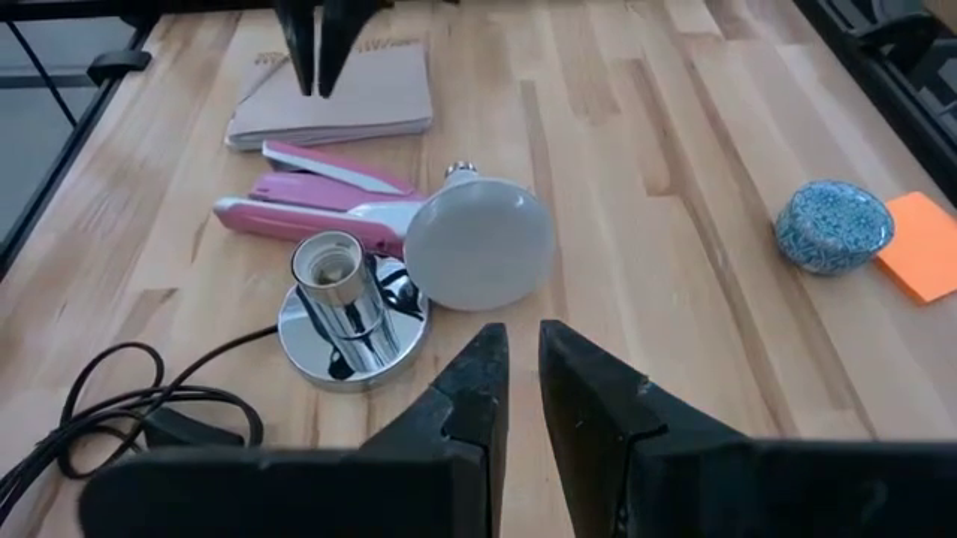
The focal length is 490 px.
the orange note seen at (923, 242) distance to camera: 33.3 cm
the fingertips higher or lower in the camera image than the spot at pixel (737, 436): higher
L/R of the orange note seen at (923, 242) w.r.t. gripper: right
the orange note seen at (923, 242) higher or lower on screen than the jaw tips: higher
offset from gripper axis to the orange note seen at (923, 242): 29.8 cm right, 4.1 cm down
